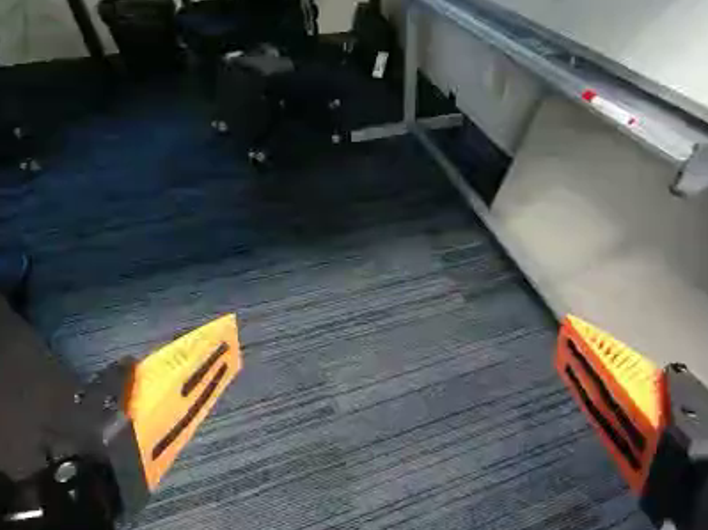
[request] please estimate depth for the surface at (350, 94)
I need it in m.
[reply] 2.278 m, roughly.
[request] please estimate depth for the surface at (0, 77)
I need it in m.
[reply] 2.508 m, roughly.
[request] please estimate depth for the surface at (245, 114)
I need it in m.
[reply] 2.068 m, roughly.
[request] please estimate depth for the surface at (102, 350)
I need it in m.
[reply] 1.212 m, roughly.
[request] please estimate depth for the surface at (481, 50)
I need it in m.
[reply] 1.571 m, roughly.
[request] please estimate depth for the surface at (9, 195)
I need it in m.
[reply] 1.729 m, roughly.
